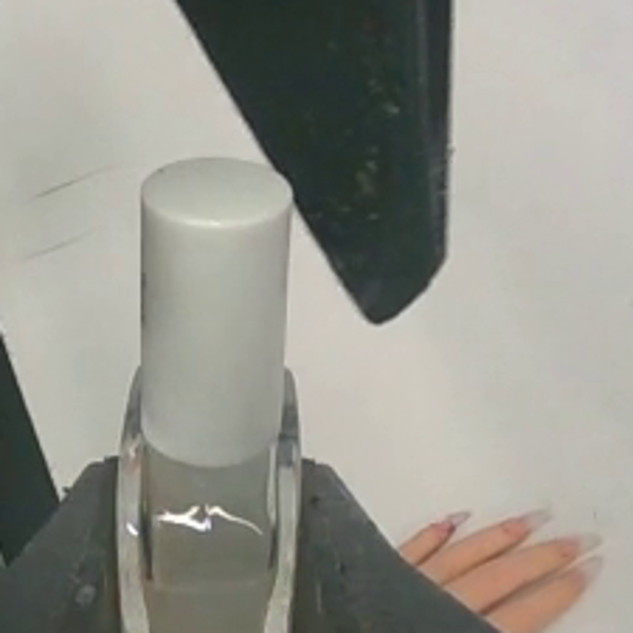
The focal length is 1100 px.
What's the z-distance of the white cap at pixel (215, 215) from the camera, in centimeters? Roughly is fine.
10 centimeters
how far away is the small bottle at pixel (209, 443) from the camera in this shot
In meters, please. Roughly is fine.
0.12 meters
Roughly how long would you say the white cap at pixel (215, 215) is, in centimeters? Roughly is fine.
3 centimeters
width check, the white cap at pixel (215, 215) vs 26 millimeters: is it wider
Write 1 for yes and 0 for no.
0
